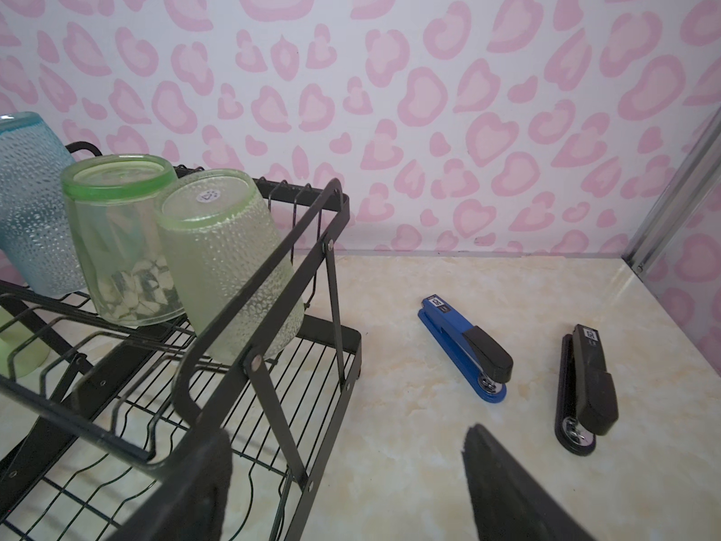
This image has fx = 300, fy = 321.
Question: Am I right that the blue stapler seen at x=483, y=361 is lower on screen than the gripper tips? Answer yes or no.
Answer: No.

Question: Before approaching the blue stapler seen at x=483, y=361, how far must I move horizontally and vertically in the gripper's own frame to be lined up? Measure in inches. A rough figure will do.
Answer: Right: 7 inches, then down: 6 inches.

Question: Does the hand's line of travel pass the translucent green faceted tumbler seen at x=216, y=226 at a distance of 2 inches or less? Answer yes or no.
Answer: No.

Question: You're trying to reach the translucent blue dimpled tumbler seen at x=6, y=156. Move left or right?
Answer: Left.

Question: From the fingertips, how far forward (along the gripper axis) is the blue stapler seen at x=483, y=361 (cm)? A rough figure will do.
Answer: 21 centimeters.

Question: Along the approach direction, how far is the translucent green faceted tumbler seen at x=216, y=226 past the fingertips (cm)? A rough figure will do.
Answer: 8 centimeters.

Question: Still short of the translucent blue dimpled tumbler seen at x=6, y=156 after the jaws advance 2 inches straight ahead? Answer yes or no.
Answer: Yes.

